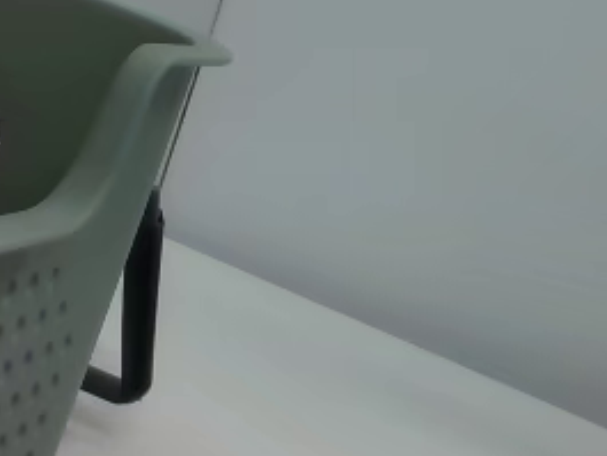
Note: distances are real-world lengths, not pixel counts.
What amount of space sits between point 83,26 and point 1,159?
0.146 ft

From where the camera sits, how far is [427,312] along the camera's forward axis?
0.93 m

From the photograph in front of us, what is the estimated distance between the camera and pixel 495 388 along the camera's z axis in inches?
33.47

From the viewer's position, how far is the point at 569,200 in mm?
893

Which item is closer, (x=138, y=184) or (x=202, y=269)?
(x=138, y=184)

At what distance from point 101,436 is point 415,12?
42.3 cm

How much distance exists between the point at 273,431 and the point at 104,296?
32.4cm

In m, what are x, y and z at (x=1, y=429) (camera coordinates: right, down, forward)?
(-0.066, 0.044, 0.309)

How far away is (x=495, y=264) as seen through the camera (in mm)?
910

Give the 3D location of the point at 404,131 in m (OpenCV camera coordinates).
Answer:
(0.066, -0.063, 0.916)

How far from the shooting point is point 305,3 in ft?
3.03

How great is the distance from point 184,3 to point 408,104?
16.1cm

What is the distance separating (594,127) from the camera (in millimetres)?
884

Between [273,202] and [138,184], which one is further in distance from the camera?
[273,202]

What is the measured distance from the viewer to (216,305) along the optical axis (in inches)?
32.19

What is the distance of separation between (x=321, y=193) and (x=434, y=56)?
119mm

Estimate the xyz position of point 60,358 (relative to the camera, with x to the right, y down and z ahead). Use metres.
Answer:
(-0.057, 0.030, 0.328)

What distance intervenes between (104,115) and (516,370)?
0.66 meters

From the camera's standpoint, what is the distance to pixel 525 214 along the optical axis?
2.958 feet

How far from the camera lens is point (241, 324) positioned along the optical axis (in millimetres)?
799
